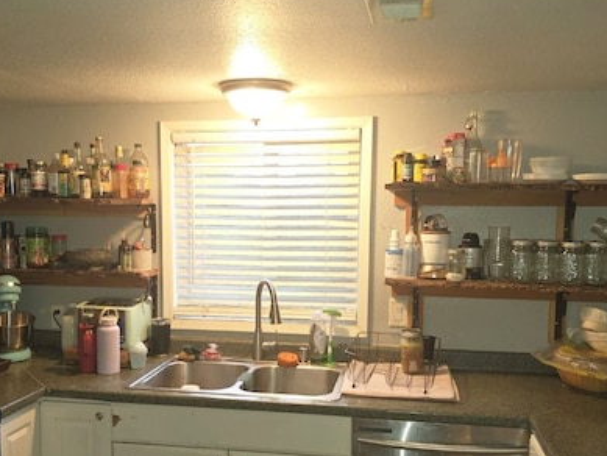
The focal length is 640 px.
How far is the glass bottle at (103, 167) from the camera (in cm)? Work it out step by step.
Opposite edges: (100, 137), (102, 197)
Actual size ≈ 27.0 cm
Size in pixels = √((102 - 100)² + (197 - 137)²) = 60 px
Depth = focal length · actual size / size in pixels = 640 · 27.0 / 60 = 288.0 cm
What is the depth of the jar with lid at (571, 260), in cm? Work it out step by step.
Opposite edges: (572, 240), (570, 284)
Actual size ≈ 16.7 cm
Size in pixels = √((572 - 570)² + (284 - 240)²) = 44 px
Depth = focal length · actual size / size in pixels = 640 · 16.7 / 44 = 242.9 cm
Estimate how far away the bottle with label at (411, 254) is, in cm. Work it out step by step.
Opposite edges: (410, 231), (410, 277)
Actual size ≈ 18.5 cm
Size in pixels = 277 - 231 = 46 px
Depth = focal length · actual size / size in pixels = 640 · 18.5 / 46 = 257.4 cm
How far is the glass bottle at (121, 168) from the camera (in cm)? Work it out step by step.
Opposite edges: (120, 145), (120, 199)
Actual size ≈ 24.0 cm
Size in pixels = 199 - 145 = 54 px
Depth = focal length · actual size / size in pixels = 640 · 24.0 / 54 = 284.4 cm
